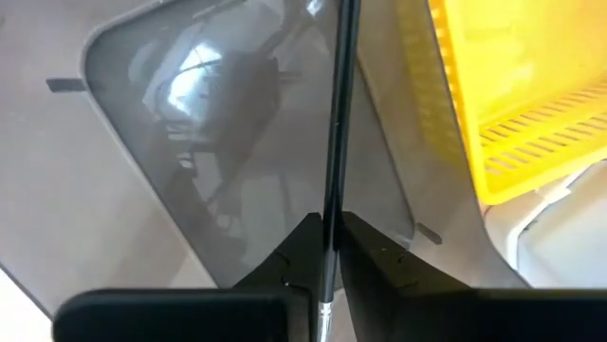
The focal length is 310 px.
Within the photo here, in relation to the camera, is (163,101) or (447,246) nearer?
(163,101)

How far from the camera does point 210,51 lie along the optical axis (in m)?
0.140

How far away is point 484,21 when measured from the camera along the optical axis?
0.528 ft

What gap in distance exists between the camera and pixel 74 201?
0.146 m

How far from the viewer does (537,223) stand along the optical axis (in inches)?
6.82

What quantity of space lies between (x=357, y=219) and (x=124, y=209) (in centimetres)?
11.9

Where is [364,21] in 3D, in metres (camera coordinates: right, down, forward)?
(0.029, -0.074, 0.148)

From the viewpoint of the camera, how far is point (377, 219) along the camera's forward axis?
182mm

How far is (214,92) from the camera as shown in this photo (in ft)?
0.477

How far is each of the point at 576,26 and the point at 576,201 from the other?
99 mm

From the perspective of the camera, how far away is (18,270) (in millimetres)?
150

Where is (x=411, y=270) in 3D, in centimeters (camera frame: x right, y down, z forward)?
(2.2, 2.0, 6.5)

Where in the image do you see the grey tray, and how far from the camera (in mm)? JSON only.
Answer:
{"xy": [143, 142], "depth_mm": 145}

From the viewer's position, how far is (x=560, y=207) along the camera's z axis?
170 millimetres

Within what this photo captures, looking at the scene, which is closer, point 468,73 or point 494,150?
point 468,73

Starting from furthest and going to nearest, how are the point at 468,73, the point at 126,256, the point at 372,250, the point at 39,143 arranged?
1. the point at 126,256
2. the point at 39,143
3. the point at 468,73
4. the point at 372,250

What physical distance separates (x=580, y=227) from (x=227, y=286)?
19.3 cm

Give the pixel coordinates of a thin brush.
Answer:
(337,134)

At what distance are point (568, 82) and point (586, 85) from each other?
10 mm
